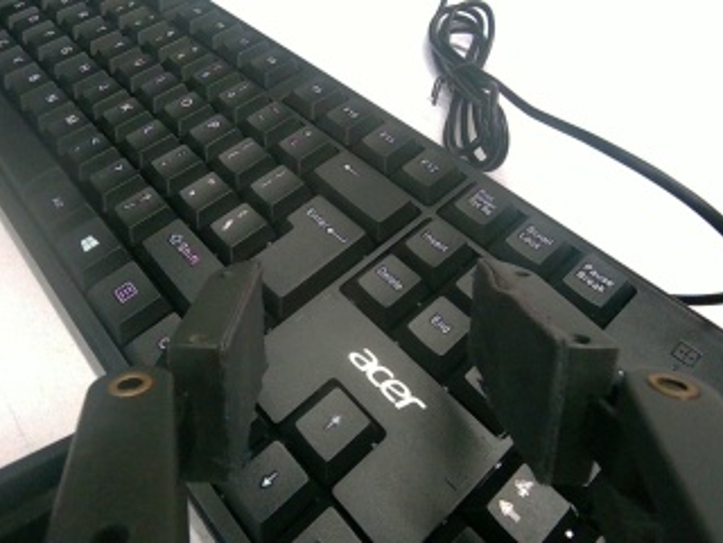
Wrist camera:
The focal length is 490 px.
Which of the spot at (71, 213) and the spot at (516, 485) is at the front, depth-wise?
the spot at (516, 485)

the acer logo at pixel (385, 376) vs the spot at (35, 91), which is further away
the spot at (35, 91)

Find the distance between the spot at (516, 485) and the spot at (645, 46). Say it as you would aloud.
nine inches

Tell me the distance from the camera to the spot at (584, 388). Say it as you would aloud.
three inches

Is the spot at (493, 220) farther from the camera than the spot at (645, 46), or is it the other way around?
the spot at (645, 46)

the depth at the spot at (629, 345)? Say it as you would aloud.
five inches

